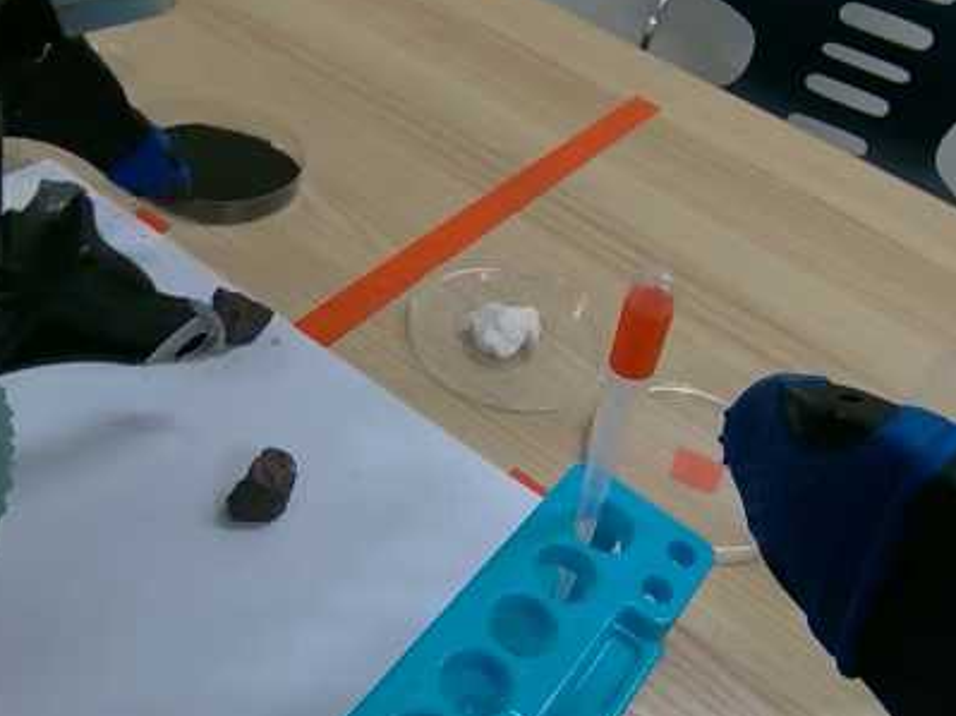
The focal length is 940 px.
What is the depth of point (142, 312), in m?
0.32
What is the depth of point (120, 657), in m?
0.29
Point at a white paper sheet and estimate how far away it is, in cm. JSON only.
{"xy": [142, 662], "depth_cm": 29.5}
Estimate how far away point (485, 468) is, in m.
0.38
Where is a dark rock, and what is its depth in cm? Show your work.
Position in the image: (264, 489)
Endpoints: (239, 524), (290, 457)
Apparent span = √((290 − 239)² + (524 − 457)²) = 84 px
True span ≈ 3.0 cm
Distance from the camera = focal length × true span / apparent span = 940 × 3.0 / 84 = 33.6 cm
